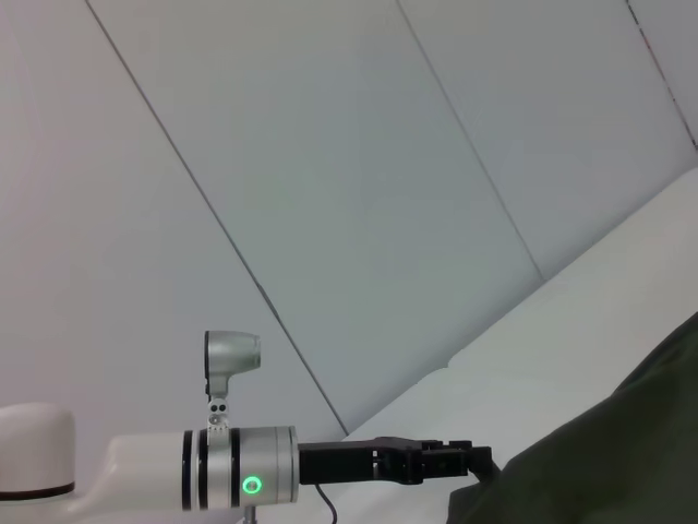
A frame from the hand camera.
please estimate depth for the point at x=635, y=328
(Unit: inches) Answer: Around 27.6 inches.
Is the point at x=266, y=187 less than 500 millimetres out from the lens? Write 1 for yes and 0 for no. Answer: 0
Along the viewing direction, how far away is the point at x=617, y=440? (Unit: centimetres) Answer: 52.6 centimetres from the camera.
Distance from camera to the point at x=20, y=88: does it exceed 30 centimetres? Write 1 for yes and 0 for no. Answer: 1
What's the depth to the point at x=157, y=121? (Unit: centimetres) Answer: It's about 79.7 centimetres away.
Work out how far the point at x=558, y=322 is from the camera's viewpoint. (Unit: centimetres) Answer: Looks like 82.9 centimetres.
